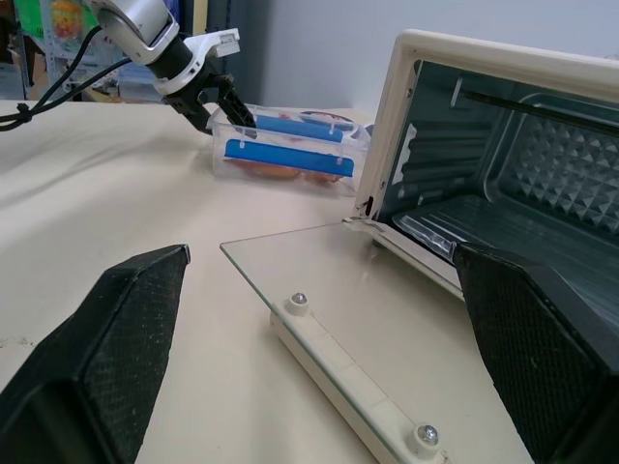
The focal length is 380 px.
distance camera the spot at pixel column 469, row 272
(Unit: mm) About 93 millimeters.
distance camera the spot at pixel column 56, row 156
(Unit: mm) About 431 millimeters.
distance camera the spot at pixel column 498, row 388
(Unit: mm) About 77 millimeters.
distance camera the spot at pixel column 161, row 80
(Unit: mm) About 405 millimeters.
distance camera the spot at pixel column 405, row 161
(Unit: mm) About 339 millimeters.
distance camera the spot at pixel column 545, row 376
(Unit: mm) About 64 millimeters.
